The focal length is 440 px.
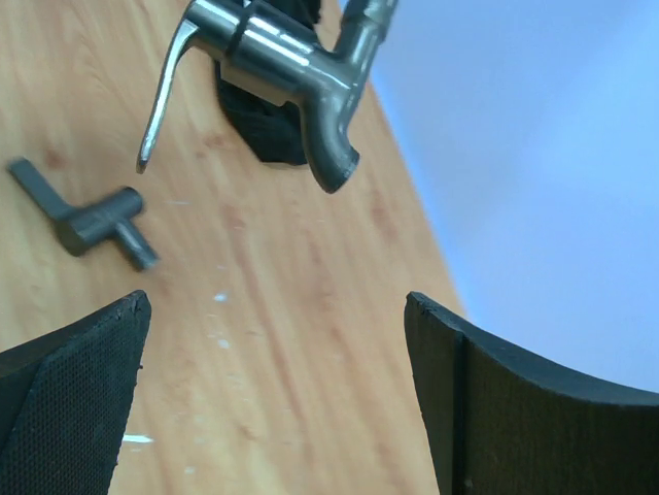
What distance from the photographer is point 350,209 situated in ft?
1.97

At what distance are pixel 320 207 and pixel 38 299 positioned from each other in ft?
1.11

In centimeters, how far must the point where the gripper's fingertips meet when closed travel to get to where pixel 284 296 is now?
30.7

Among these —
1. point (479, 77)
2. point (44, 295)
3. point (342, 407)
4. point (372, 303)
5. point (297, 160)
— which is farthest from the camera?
point (479, 77)

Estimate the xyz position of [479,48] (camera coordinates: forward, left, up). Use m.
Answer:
(0.710, -0.234, 0.312)

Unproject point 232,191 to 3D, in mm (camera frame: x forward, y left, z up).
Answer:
(447, 100, 57)

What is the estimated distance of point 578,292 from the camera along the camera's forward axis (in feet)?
2.23

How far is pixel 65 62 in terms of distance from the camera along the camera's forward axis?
0.35 m

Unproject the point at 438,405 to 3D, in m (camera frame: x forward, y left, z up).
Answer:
(0.117, -0.028, -0.041)

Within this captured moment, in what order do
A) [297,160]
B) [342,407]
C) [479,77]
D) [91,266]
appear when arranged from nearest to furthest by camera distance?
[91,266], [342,407], [297,160], [479,77]

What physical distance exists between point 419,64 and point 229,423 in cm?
65.6

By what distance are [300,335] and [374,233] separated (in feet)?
0.75

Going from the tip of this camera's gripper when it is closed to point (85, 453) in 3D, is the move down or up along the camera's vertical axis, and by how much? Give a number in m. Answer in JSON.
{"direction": "down", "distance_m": 0.030}

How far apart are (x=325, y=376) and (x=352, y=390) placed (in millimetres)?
43

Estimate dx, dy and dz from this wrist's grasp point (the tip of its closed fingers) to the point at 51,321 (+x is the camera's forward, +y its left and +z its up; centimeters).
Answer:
(13.1, 16.7, -3.0)

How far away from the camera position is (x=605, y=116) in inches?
24.90

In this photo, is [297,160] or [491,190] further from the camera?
[491,190]

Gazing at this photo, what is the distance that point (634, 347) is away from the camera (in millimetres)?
648

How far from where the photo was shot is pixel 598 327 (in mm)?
669

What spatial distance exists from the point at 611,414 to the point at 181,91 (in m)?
0.46

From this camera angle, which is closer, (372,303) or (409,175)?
(372,303)

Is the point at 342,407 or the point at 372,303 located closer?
the point at 342,407

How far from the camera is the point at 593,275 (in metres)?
0.67

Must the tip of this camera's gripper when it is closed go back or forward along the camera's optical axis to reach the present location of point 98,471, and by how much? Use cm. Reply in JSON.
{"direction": "back", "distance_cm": 4.2}

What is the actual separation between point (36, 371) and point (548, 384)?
92 millimetres

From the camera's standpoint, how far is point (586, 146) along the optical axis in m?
0.65

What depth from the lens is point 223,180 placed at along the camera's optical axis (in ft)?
1.45
